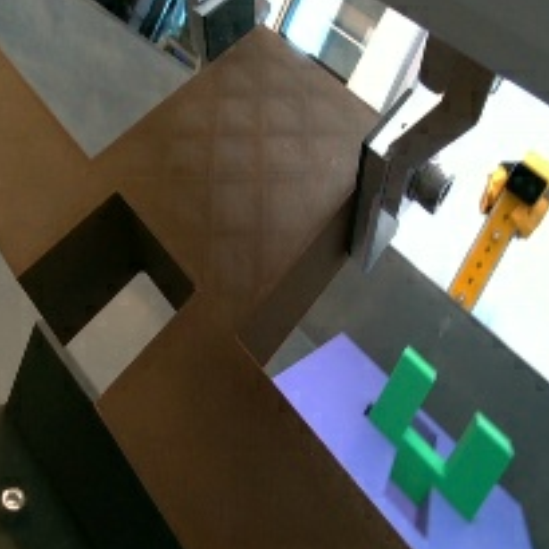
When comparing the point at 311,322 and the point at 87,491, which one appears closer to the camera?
the point at 87,491

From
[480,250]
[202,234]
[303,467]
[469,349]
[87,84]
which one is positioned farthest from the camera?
[480,250]

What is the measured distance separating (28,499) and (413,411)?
11.15 inches

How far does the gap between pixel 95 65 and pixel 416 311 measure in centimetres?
45.7

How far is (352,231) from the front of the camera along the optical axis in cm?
12.0

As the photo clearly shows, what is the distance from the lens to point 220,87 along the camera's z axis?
122 mm

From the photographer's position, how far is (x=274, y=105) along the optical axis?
0.392 feet

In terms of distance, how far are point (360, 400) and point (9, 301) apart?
294mm

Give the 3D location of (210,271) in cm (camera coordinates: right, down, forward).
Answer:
(-1.5, -0.1, 9.7)

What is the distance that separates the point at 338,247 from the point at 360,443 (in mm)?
239

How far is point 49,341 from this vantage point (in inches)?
8.23

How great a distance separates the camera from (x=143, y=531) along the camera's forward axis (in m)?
0.189

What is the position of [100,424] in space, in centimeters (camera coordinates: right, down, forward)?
(-8.3, 5.3, 19.8)

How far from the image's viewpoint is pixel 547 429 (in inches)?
19.82

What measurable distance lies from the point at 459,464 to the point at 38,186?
1.133ft

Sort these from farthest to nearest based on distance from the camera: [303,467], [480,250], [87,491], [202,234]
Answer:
[480,250], [87,491], [202,234], [303,467]

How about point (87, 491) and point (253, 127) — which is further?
point (87, 491)

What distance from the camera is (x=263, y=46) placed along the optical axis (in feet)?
0.424

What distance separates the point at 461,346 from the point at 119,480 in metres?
0.471

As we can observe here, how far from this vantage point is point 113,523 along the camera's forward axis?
0.640 ft

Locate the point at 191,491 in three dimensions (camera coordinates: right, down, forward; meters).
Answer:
(-0.015, 0.030, 0.078)

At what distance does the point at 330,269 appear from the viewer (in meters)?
0.120

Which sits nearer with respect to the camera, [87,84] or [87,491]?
[87,491]
